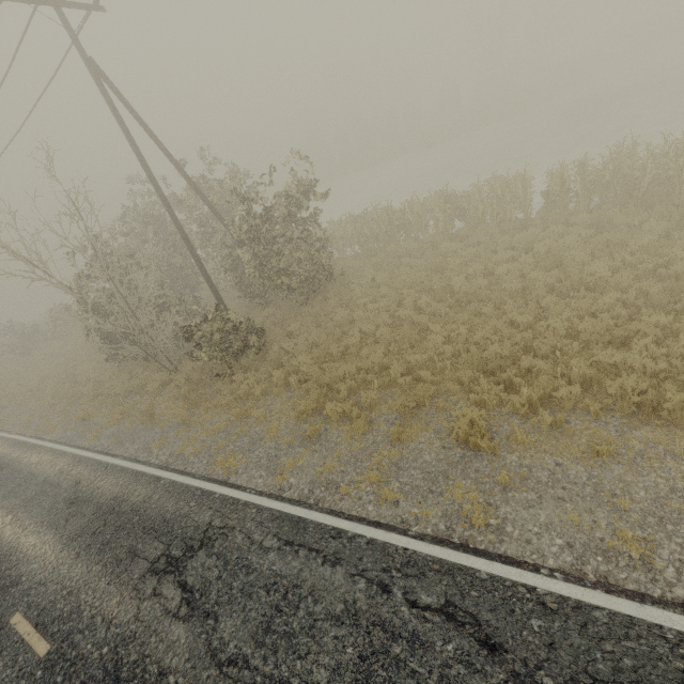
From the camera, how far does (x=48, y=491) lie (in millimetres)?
10719

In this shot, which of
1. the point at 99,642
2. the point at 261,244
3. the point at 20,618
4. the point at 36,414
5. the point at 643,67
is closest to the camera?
the point at 99,642

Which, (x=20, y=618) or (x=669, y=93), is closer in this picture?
(x=20, y=618)

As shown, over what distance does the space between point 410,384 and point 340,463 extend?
2776mm

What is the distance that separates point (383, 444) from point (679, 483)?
485cm

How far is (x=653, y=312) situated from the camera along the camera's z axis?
7652mm

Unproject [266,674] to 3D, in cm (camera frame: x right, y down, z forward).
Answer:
(-107, 471, 484)

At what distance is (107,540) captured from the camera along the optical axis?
8078mm

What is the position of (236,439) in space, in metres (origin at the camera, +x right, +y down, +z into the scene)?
(-2.99, 2.78, 9.72)

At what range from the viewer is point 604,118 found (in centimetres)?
2330

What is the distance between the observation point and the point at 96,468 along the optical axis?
35.6 feet

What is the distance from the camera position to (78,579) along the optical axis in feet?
24.3

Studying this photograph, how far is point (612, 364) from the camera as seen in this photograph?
24.2 ft

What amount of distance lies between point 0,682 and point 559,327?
13273 mm

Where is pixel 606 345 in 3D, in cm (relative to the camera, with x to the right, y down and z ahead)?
(589, 8, 762)

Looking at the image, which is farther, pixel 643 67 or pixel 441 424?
pixel 643 67

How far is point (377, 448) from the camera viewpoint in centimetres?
765

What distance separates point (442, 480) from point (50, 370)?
25.1 m

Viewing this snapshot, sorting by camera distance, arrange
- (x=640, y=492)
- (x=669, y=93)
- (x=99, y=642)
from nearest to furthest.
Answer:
(x=640, y=492)
(x=99, y=642)
(x=669, y=93)

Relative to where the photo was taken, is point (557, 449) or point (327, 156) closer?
point (557, 449)

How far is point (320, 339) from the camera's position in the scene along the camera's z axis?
12453 millimetres

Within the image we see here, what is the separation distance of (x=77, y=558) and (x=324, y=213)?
3124 cm
